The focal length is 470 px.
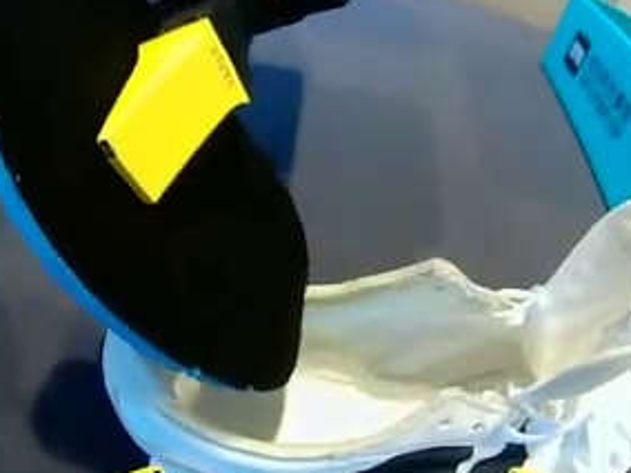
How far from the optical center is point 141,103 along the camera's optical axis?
3.70 inches

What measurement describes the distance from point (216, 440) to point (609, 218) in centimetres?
15.6

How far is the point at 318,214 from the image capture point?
13.30 inches

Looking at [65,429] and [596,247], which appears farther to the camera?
[65,429]

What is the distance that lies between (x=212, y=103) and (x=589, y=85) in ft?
1.732

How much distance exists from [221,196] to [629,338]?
0.133m

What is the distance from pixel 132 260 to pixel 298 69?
427 mm

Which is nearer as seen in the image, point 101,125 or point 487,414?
point 101,125

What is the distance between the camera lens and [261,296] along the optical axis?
0.423 feet

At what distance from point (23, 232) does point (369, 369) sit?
6.38 inches

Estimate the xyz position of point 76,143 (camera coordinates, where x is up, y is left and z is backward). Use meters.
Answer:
(0.019, 0.046, -0.081)

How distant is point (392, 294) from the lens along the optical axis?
17.5 centimetres

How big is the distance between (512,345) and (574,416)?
0.133 feet

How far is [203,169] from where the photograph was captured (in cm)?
12.0

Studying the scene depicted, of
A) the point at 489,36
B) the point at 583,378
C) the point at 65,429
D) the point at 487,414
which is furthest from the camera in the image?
the point at 489,36

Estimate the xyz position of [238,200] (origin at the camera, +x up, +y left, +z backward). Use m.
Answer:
(0.010, 0.021, -0.128)

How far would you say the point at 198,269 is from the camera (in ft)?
0.371

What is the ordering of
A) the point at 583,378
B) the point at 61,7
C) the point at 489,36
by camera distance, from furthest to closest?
the point at 489,36, the point at 583,378, the point at 61,7

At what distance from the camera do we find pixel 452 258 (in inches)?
12.86

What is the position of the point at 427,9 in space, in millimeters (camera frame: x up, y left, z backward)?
(377, -176, -689)

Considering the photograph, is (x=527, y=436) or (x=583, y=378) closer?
(x=583, y=378)

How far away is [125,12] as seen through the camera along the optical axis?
0.099m

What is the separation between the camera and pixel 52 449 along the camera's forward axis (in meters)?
0.201
